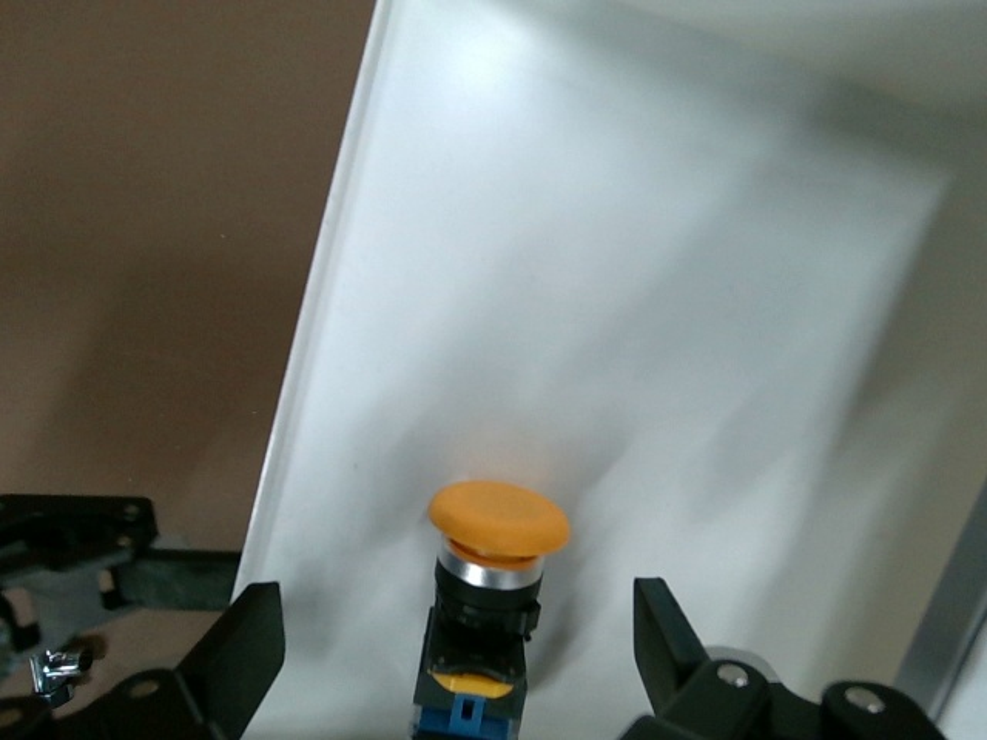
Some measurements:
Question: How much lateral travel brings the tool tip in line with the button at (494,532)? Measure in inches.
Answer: Right: 0.4 in.

